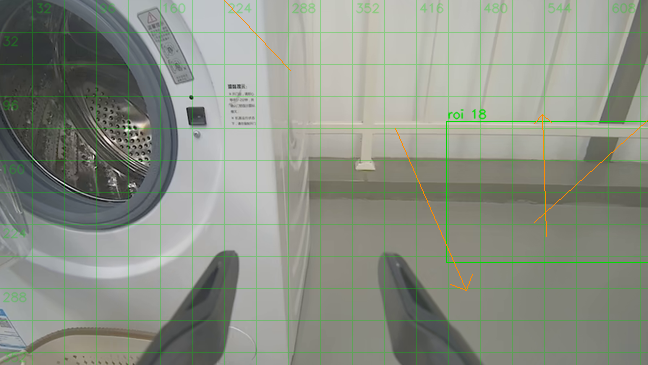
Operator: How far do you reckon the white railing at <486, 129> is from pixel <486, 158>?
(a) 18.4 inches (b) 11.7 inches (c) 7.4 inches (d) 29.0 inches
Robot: (c)
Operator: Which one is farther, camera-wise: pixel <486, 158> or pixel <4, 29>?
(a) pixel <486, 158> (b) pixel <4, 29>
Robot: (a)
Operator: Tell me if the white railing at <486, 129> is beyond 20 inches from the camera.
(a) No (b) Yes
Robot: (b)
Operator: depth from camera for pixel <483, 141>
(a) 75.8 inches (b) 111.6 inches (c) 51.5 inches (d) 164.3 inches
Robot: (c)
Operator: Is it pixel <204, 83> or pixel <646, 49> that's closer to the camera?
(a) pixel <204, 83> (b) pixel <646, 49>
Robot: (a)
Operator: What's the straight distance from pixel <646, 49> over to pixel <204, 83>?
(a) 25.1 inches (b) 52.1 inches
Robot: (b)
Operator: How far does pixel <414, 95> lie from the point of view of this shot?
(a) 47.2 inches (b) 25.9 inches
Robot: (a)
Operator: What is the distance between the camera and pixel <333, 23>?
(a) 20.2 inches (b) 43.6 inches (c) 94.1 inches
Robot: (b)
